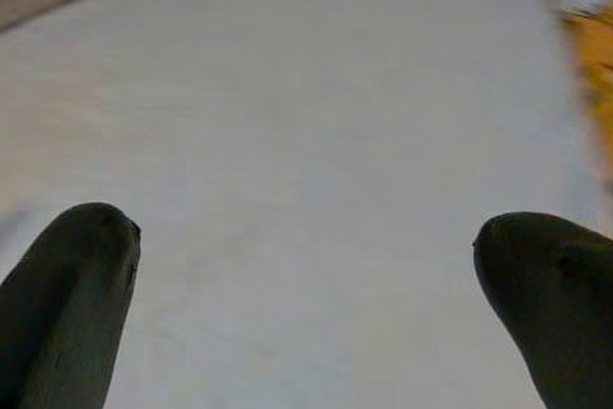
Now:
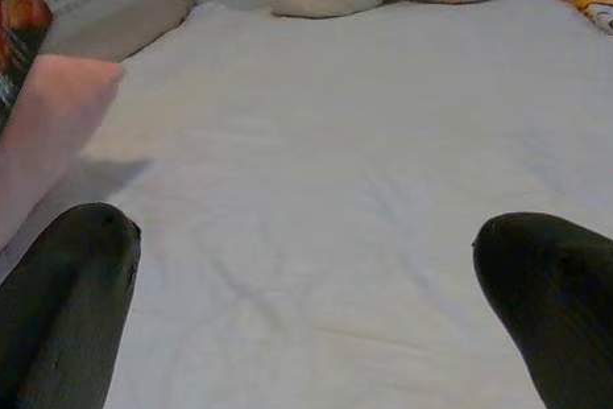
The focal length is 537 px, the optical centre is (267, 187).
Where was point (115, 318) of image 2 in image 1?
on the gripper
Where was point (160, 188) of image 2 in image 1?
out of view
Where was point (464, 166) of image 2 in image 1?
[250, 171]
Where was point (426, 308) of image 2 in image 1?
hidden
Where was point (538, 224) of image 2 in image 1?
on the gripper
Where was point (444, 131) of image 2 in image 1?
[270, 123]
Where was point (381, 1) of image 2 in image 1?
out of view
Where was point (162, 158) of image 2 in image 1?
out of view
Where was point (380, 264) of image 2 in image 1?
hidden
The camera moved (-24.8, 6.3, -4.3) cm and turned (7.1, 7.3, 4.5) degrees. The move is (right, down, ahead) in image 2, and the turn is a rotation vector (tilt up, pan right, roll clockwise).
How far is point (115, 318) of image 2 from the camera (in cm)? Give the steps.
Same point in image 1: it moves with the camera, so can't triangulate
Depth by eye ~ 9.3 cm
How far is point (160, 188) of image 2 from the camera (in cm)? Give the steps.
Same point in image 1: out of view, so can't triangulate
Depth by eye ~ 51.0 cm
